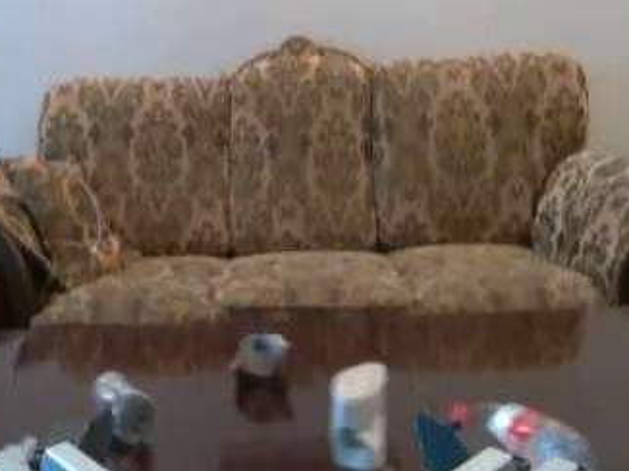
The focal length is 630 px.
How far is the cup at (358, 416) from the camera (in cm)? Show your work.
True size ≈ 6.8 cm
Edges: (330, 416), (384, 416)
Apparent size = 384 − 330 = 54 px
Distance = focal length × true size / apparent size = 630 × 6.8 / 54 = 79.3 cm
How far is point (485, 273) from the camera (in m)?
1.77
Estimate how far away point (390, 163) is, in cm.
223.3
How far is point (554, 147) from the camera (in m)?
2.16
